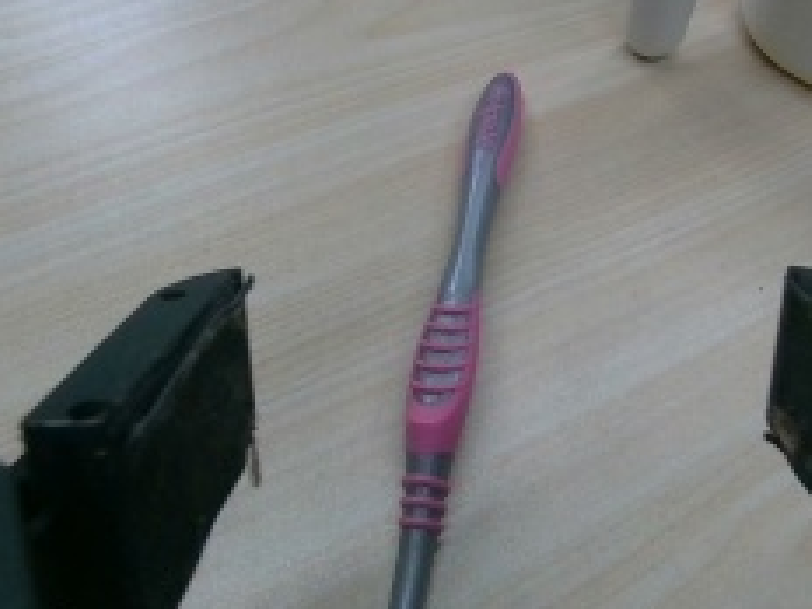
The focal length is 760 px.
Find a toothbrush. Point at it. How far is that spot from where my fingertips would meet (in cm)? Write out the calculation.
Where the fingertips would meet: at (520, 309), depth ≈ 11.4 cm
Toothbrush: at (442, 383), depth ≈ 15.1 cm
Ahead = object depth - fingertip depth = 15.1 - 11.4 = 3.7 cm
Right of the fingertips ≈ -1.2 cm
Down from the fingertips ≈ 1.7 cm
Total distance = sqrt(ahead^2 + right^2 + down^2) = sqrt(3.7^2 + (-1.2)^2 + 1.7^2) = 4.2 cm
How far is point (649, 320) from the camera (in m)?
0.171
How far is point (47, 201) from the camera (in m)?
0.182
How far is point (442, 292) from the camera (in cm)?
16.8
